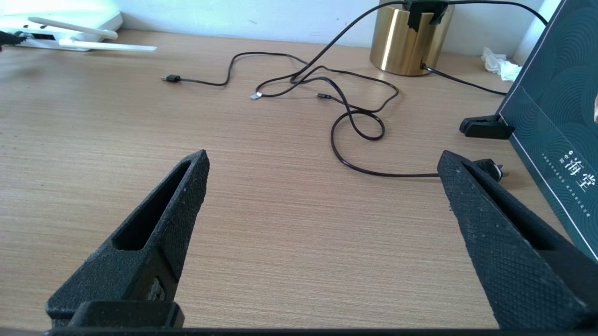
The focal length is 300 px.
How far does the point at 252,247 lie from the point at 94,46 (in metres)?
0.494

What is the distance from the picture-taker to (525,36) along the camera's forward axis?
57.0 centimetres

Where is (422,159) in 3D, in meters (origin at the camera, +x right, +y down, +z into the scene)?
(0.149, -0.014, 0.370)

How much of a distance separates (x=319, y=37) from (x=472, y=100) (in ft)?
1.034

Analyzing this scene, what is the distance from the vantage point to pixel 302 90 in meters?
0.477

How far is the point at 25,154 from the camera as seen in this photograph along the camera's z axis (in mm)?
348

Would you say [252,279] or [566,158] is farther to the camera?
[566,158]

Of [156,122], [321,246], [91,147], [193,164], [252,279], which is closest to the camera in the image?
[193,164]

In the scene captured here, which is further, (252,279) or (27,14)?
(27,14)

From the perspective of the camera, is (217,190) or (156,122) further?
(156,122)

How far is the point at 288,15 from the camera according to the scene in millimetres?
589

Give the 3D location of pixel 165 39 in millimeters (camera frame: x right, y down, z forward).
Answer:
(-275, -265, 602)

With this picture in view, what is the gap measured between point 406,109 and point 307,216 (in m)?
0.251

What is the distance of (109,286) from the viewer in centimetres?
6.3

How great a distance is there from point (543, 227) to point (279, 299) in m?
0.198

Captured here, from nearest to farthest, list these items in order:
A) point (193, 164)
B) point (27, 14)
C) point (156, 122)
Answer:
point (193, 164)
point (156, 122)
point (27, 14)

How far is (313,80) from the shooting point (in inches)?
19.71

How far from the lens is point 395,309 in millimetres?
236

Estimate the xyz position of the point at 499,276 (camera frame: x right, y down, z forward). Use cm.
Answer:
(5.4, 2.9, 8.3)

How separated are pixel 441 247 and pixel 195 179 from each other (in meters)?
0.254

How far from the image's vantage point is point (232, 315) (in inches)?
8.96

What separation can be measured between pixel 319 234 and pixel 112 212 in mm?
204

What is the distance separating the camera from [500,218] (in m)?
0.084
